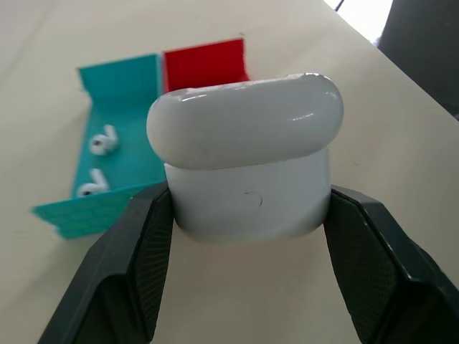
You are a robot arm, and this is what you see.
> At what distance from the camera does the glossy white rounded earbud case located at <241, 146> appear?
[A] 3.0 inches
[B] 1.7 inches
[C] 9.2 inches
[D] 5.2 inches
A
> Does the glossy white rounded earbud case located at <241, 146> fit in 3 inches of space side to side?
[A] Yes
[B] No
A
